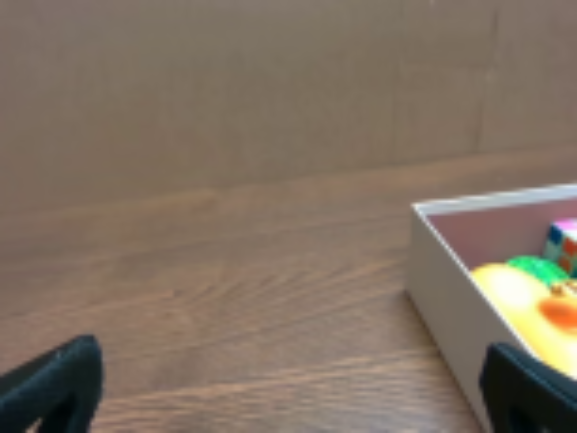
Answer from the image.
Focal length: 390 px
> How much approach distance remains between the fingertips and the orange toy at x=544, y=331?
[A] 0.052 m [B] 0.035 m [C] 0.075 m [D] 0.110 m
[D]
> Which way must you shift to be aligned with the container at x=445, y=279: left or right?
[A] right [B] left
[A]
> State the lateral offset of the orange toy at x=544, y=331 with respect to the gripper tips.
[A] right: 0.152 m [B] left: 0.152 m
[A]
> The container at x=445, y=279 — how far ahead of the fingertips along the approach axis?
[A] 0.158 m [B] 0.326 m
[A]
